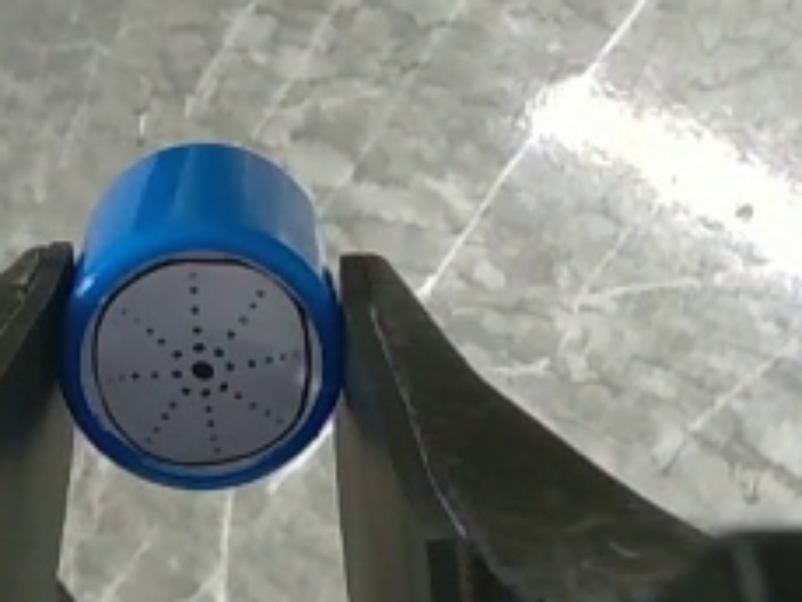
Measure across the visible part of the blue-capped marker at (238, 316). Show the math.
True span ≈ 2.5 cm
Opposite edges: (68, 316), (341, 316)
Span in the image = 341 − 68 = 273 px
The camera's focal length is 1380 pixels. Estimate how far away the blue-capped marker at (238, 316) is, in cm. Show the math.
Distance = focal length × true span ÷ span in the image = 1380 × 2.5 ÷ 273 = 12.6 cm
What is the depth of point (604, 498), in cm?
8.3
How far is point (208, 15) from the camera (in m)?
0.429
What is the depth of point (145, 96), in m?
0.459
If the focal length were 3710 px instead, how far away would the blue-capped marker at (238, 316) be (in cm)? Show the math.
Distance = focal length × true span ÷ span in the image = 3710 × 2.5 ÷ 273 = 34.0 cm
